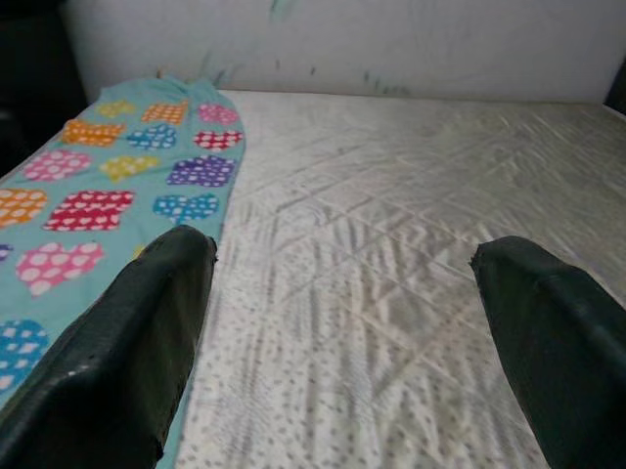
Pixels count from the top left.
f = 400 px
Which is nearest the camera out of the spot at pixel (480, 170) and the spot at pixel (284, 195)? spot at pixel (284, 195)
